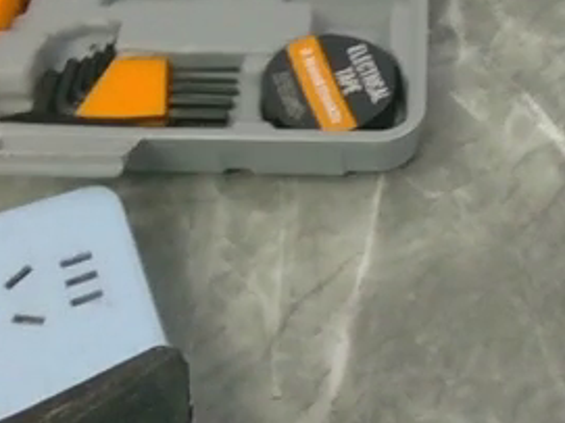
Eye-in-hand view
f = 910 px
The 3D distance between the spot at x=453, y=251 and the spot at x=501, y=315 comes to 1.0 inches.
The spot at x=501, y=315 appears at a camera distance of 10.0 inches.
From the viewpoint of this photo, the spot at x=553, y=246 is 10.5 inches away.
